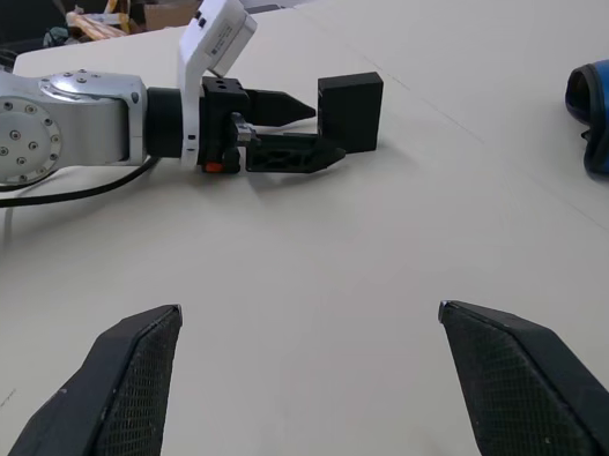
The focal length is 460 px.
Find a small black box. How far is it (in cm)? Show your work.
Position in the image: (349, 98)
Opposite edges: (350, 75), (350, 152)
Span in pixels = 152 - 75 = 77 px
Actual span: about 5.7 cm
Distance = focal length * actual span / span in pixels = 460 * 5.7 / 77 = 34.1 cm
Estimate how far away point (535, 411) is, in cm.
6.8
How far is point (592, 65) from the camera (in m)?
0.351
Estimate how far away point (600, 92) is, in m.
0.331
